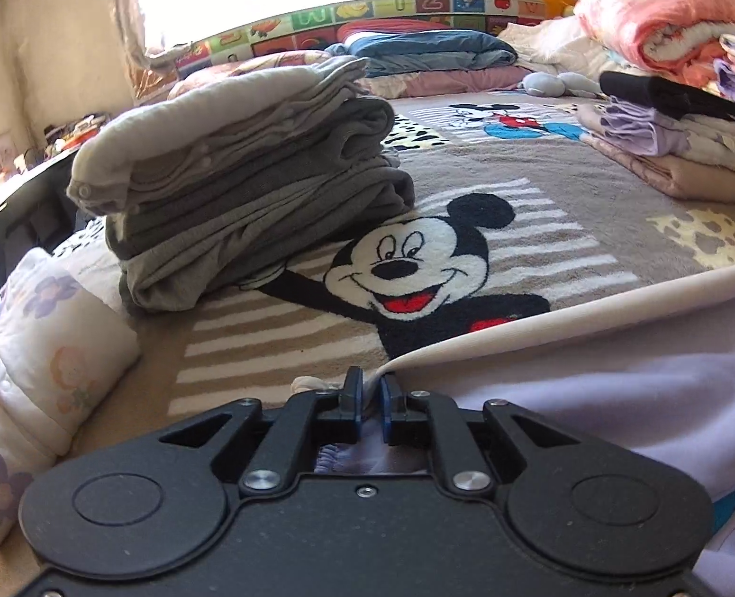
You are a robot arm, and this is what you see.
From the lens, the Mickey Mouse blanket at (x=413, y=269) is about 23 centimeters away.
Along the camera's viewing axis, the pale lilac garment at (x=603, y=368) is 12 centimeters out.
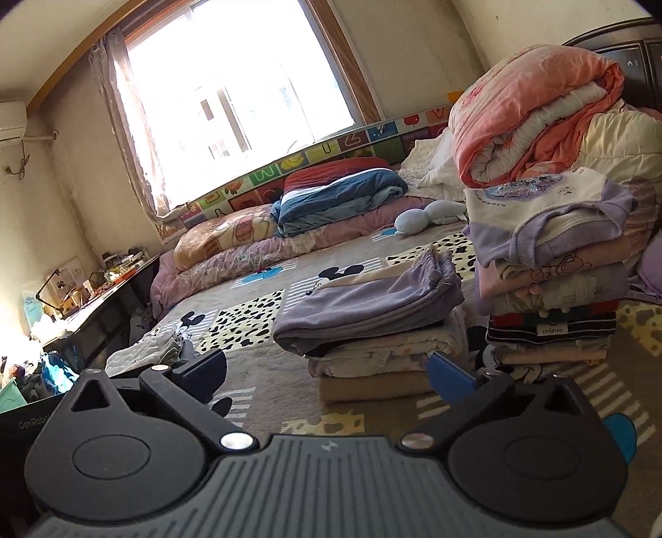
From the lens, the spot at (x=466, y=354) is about 42 centimeters away.
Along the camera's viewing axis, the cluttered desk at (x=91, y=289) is 158 centimeters out.
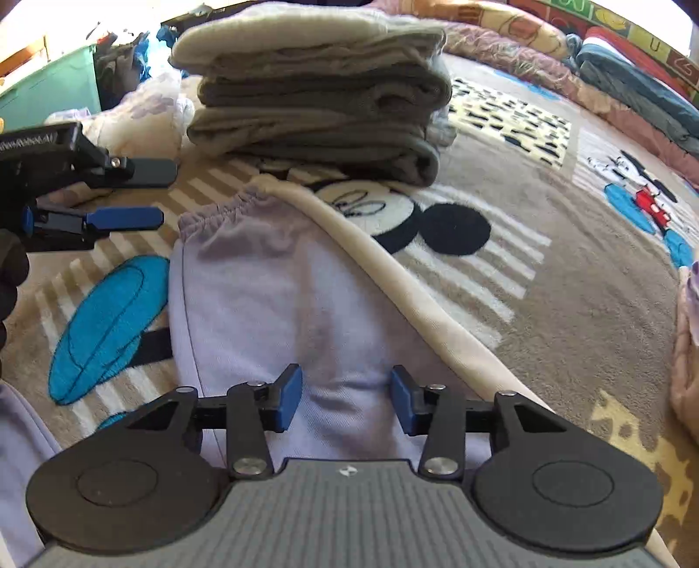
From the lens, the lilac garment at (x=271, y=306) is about 18 centimeters away.
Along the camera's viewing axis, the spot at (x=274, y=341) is 17 centimeters out.
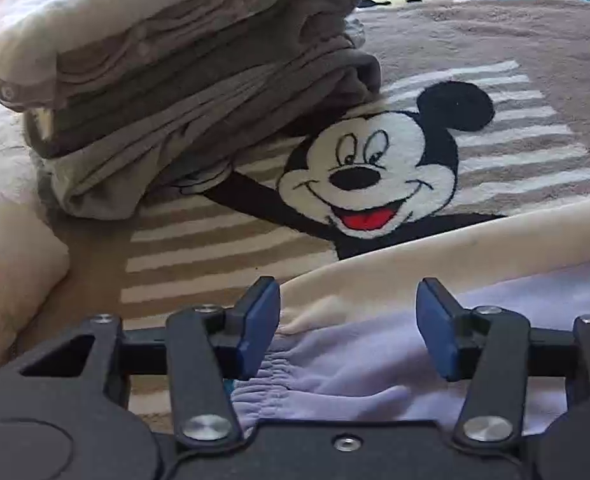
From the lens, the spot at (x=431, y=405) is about 16 centimeters away.
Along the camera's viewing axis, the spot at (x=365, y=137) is 31 centimeters out.
